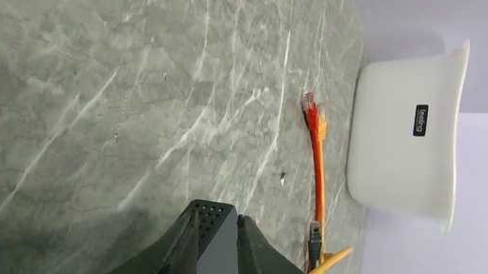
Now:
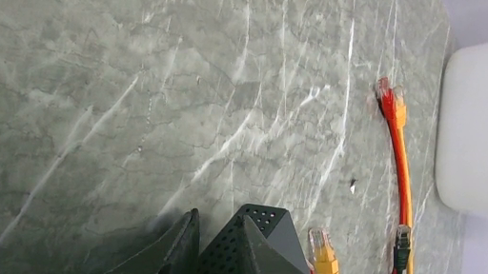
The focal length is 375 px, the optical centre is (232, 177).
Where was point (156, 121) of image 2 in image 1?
[130, 111]
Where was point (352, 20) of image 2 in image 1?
[288, 31]
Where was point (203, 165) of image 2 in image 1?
[166, 153]
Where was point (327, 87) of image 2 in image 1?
[266, 89]
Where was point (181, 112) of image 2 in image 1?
[150, 105]
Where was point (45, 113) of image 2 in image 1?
[40, 99]
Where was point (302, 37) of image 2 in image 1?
[249, 44]
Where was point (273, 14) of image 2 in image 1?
[227, 22]
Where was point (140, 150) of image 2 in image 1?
[116, 137]
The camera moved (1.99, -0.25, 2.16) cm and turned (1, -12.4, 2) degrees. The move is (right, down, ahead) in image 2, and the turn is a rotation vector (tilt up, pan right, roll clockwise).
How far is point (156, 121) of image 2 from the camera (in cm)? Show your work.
In image 1: (130, 111)
Lens distortion: small
Without the rotation = (130, 111) rotated by (-1, 12.4, -2) degrees = (212, 122)
Disparity in x = 212 - 156 = 56 px
Pixels from centre = 212 - 232 = -20 px
Depth = (focal length × move right - pixels from centre × move ahead) / disparity = (375 × 1.99 - (-20) × 2.16) / 56 = (746.25 - (-43.2)) / 56 = 789.45 / 56 = 14.1 cm
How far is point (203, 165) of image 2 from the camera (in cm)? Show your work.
In image 1: (166, 153)
Lens distortion: small
Without the rotation = (166, 153) rotated by (-1, 12.4, -2) degrees = (247, 161)
Disparity in x = 247 - 203 = 44 px
Pixels from centre = 247 - 232 = 15 px
Depth = (focal length × move right - pixels from centre × move ahead) / disparity = (375 × 1.99 - 15 × 2.16) / 44 = (746.25 - 32.4) / 44 = 713.85 / 44 = 16.2 cm
